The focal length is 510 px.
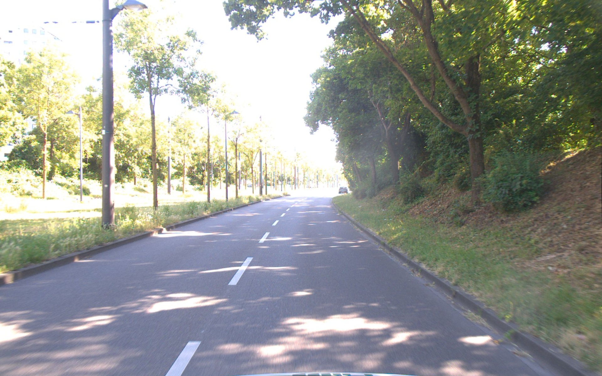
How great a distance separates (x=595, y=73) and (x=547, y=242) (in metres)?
6.65

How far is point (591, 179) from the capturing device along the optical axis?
10272 mm

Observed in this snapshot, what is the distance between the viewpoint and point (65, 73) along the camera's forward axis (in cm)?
3062

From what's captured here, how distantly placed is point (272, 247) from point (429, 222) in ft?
15.4

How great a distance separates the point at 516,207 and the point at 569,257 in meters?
3.05

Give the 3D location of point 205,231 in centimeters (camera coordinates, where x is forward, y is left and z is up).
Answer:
(1666, 330, -147)

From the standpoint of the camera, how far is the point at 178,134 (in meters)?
61.0

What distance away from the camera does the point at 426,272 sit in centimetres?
887

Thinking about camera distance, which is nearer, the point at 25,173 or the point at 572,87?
the point at 572,87

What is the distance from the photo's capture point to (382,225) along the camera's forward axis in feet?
52.3

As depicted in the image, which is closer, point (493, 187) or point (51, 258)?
point (51, 258)

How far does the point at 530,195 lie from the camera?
10.9 meters

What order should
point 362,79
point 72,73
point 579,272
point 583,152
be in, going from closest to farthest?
point 579,272 → point 583,152 → point 362,79 → point 72,73

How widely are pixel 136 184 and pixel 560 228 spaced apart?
73.6 m

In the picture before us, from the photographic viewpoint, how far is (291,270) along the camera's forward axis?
9.38 metres

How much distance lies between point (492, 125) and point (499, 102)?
831 mm

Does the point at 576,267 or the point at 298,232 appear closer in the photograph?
the point at 576,267

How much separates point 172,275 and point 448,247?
5.23m

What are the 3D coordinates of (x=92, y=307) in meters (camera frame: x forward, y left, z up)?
(6.32, 2.67, -1.46)

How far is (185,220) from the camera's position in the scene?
785 inches

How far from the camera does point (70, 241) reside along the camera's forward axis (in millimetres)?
10360

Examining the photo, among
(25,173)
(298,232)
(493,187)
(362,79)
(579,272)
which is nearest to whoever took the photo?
(579,272)

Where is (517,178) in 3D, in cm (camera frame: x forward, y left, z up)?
(1119, -467, 15)
